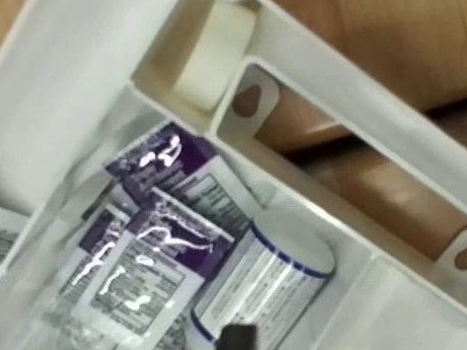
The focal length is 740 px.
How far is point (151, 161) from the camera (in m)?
0.243
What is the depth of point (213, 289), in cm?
24.6
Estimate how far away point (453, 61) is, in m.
0.248
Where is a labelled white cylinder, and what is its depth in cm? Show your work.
Position in the image: (278, 268)
Opposite edges: (221, 270), (295, 321)
Apparent size = √((295 - 221)² + (321 - 270)²) = 90 px
True size ≈ 3.0 cm
Distance = focal length · true size / apparent size = 740 · 3.0 / 90 = 24.7 cm
